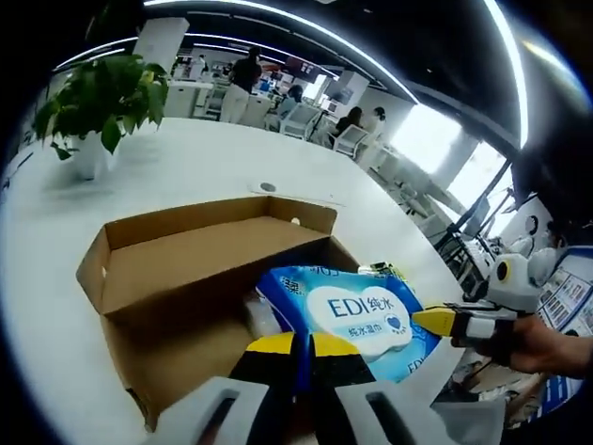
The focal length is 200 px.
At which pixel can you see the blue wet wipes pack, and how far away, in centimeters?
[347,318], 12.1 centimeters

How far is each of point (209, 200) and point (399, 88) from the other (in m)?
5.315

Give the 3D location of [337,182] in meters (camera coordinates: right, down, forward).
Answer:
(0.154, -0.150, 0.725)

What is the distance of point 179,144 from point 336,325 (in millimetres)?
645

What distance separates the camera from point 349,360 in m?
0.070

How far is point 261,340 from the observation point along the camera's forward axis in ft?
0.302

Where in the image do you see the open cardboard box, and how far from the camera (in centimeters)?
(172, 278), 14.8 centimeters

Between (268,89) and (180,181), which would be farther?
(268,89)

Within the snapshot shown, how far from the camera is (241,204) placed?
33.5 centimetres

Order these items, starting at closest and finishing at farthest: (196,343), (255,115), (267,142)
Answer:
(196,343) → (267,142) → (255,115)

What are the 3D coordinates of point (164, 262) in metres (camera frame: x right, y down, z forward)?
(-0.140, 0.039, 0.173)

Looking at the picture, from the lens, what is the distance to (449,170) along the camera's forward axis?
3199 millimetres

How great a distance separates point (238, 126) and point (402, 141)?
4.525 meters

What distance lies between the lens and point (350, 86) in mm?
4387

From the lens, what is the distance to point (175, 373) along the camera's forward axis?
0.133 metres

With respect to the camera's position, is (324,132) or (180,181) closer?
(180,181)

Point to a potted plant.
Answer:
(93,104)

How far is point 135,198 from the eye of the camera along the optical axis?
293mm

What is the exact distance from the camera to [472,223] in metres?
0.688

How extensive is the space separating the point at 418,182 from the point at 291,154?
12.688 ft
